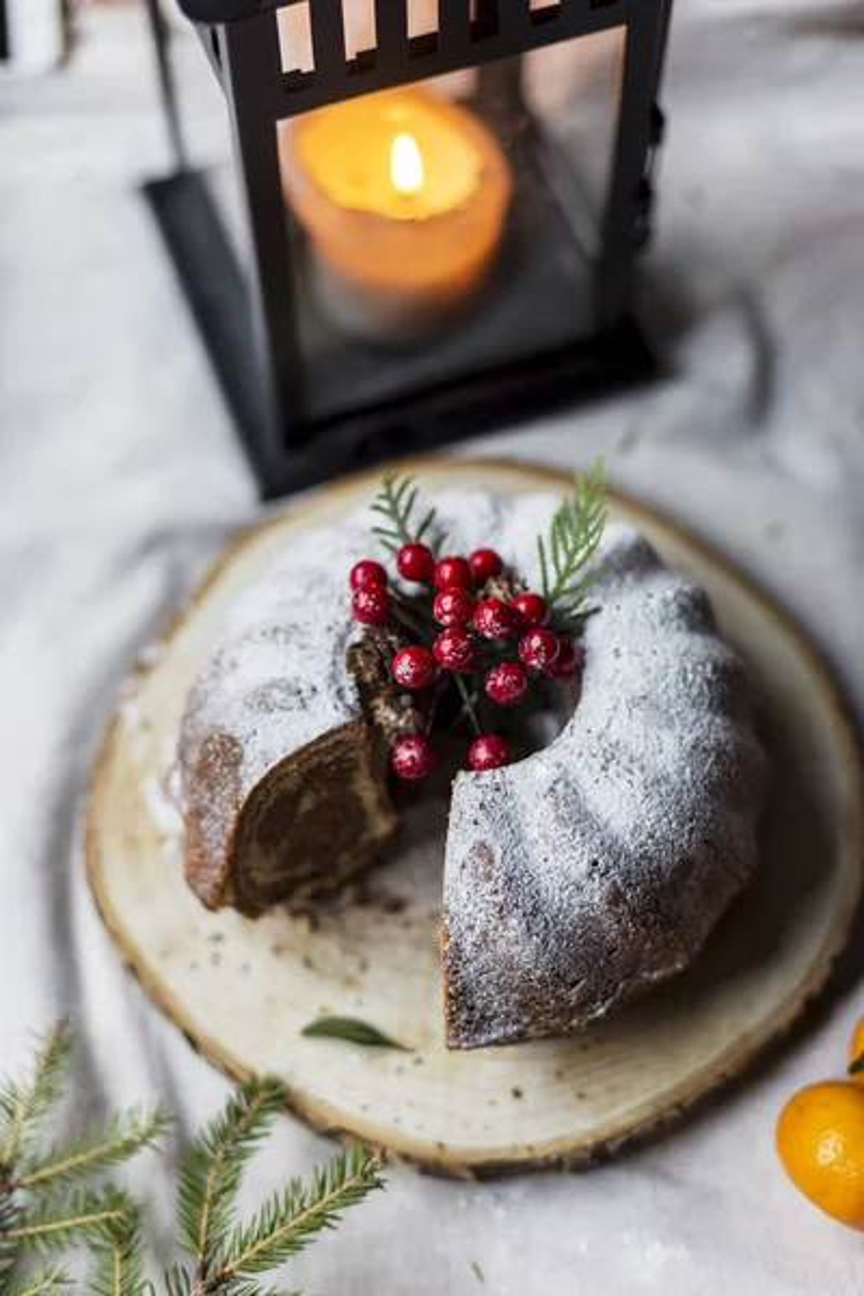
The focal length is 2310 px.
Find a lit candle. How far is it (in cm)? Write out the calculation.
Position in the image: (398, 199)
Edges: (325, 109), (474, 290)
Span in the image = √((474 - 325)² + (290 - 109)²) = 234 px
True span ≈ 9.0 cm
Distance = focal length × true span / span in the image = 2310 × 9.0 / 234 = 88.8 cm
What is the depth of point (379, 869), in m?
0.883
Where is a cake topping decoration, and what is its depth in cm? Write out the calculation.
Position in the image: (469, 625)
Edges: (383, 735), (601, 461)
Span in the image = √((601 - 383)² + (735 - 461)²) = 350 px
True span ≈ 12.4 cm
Distance = focal length × true span / span in the image = 2310 × 12.4 / 350 = 81.8 cm
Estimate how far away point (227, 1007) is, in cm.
85.8
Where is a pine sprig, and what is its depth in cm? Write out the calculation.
Position in the image: (223, 1165)
Edges: (186, 1249), (264, 1078)
Span in the image = √((264 - 186)² + (1249 - 1078)²) = 188 px
True span ≈ 6.8 cm
Distance = focal length × true span / span in the image = 2310 × 6.8 / 188 = 83.6 cm
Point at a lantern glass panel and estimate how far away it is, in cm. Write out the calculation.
Position in the image: (446, 212)
Edges: (303, 420), (605, 31)
Span in the image = √((605 - 303)² + (420 - 31)²) = 492 px
True span ≈ 19.2 cm
Distance = focal length × true span / span in the image = 2310 × 19.2 / 492 = 90.1 cm
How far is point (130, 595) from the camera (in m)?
0.970
